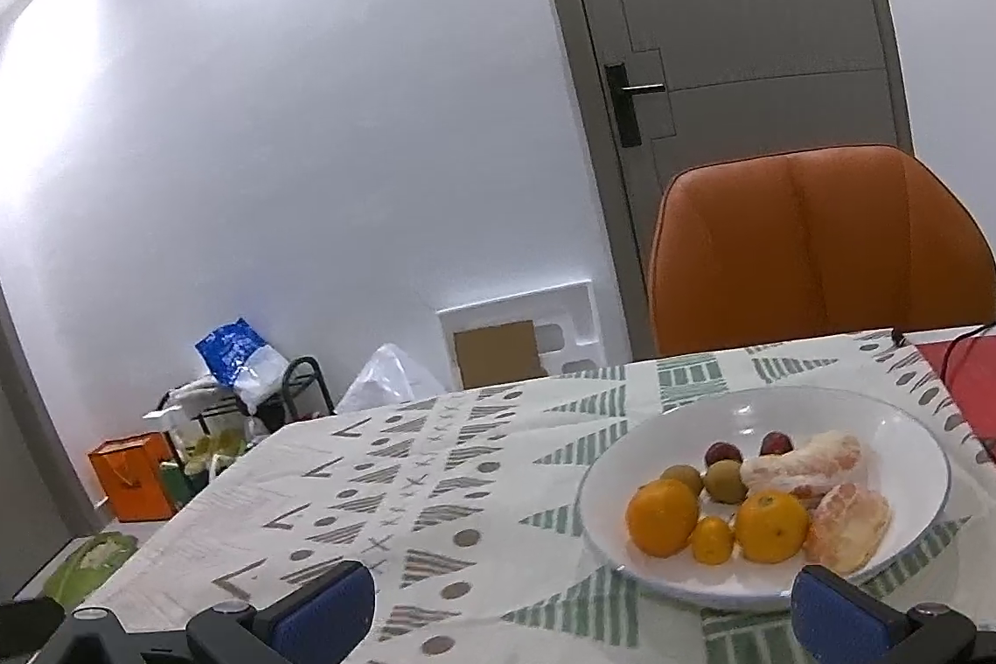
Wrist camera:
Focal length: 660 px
Pulling the white plate at (908, 467) to centre it in the picture: is the leading edge its left or right side? Left
If I flick the orange at (659, 514) sideways toward whichever left-or-right border of the image is closest, does it go right or left? Right
